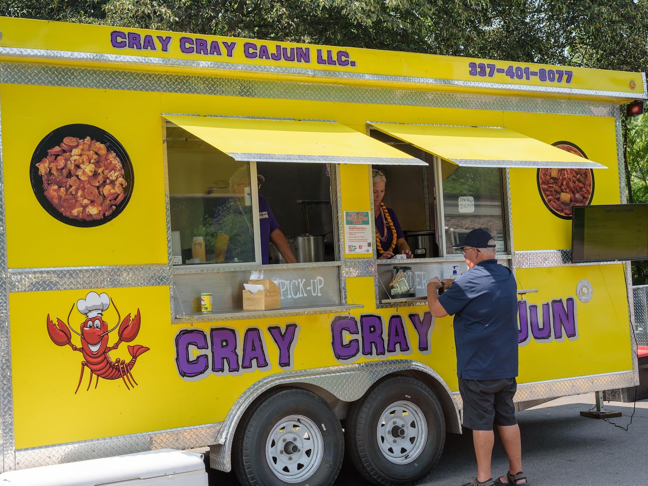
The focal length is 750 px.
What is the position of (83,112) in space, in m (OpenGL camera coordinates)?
(-1.54, 0.83, -4.80)

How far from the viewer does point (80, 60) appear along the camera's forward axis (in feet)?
15.5

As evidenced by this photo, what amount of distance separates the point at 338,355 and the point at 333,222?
1026mm

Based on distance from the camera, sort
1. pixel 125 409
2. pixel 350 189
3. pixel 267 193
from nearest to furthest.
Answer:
pixel 125 409
pixel 350 189
pixel 267 193

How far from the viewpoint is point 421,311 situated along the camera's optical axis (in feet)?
19.7

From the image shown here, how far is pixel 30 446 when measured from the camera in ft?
14.6

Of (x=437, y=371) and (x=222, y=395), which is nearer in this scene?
(x=222, y=395)

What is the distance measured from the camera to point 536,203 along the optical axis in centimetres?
666

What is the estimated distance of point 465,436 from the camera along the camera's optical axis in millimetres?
7656

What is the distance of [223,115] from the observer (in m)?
5.36

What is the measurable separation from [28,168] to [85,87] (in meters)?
0.65

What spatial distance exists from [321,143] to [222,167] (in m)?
0.86

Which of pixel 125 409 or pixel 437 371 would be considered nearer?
pixel 125 409

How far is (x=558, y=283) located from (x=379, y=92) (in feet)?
7.69

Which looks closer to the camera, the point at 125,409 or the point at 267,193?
the point at 125,409

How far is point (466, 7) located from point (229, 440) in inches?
355

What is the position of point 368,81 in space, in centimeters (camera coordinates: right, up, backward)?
(35, 127, -589)

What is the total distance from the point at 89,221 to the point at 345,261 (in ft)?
6.33

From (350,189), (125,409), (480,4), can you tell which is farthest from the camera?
(480,4)

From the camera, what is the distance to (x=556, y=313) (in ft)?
21.6

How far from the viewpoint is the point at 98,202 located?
189 inches

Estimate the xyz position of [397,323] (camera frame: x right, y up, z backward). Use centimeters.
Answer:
(57, -63, -587)

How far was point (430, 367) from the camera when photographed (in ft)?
19.6
